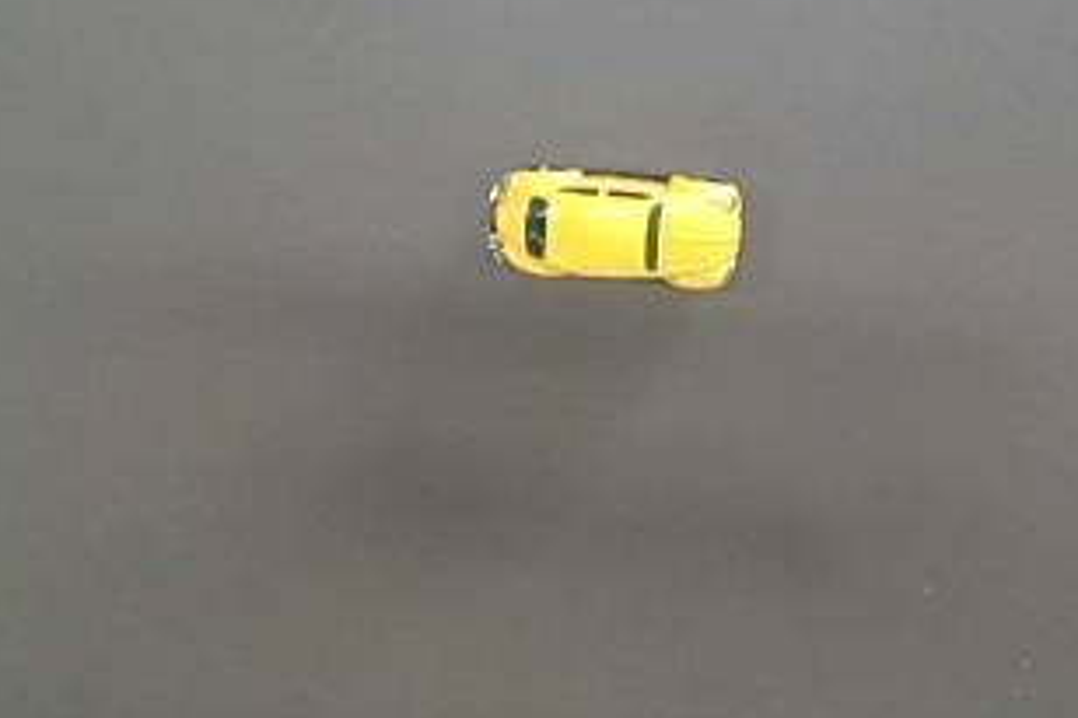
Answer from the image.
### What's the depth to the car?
57.1 cm.

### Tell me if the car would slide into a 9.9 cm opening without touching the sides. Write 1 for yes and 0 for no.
1

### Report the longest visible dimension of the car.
10.8 cm.

